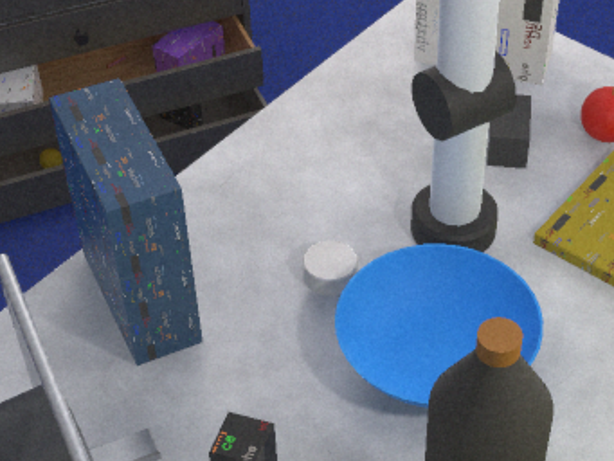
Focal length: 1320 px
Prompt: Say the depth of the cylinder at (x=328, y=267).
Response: The camera is 4.2 ft from the cylinder at (x=328, y=267).

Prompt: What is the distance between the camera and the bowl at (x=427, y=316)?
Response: That's 4.2 ft.

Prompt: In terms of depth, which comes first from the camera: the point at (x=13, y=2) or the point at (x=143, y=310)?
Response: It's the point at (x=143, y=310).

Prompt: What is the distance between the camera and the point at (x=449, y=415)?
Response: The camera is 2.9 ft from the point at (x=449, y=415).

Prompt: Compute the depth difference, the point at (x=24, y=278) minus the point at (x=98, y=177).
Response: Depth difference is 4.4 ft.

